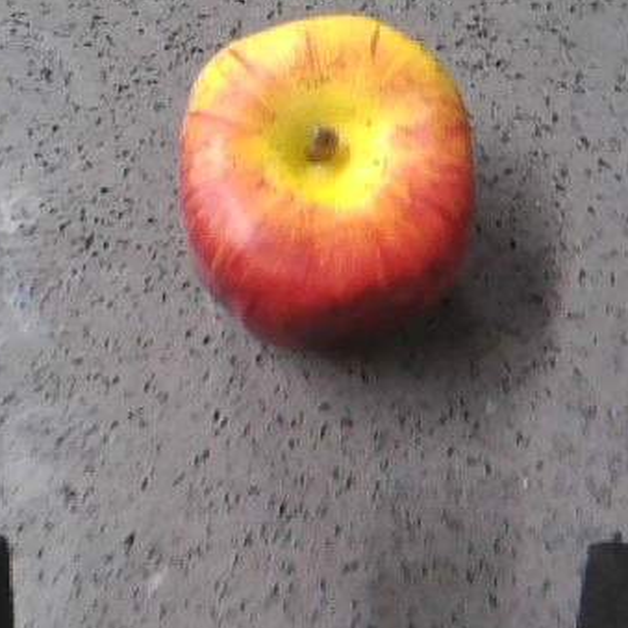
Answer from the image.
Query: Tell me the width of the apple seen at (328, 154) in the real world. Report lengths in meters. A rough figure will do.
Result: ~0.06 m
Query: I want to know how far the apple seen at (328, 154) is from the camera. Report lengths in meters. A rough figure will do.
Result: ~0.19 m
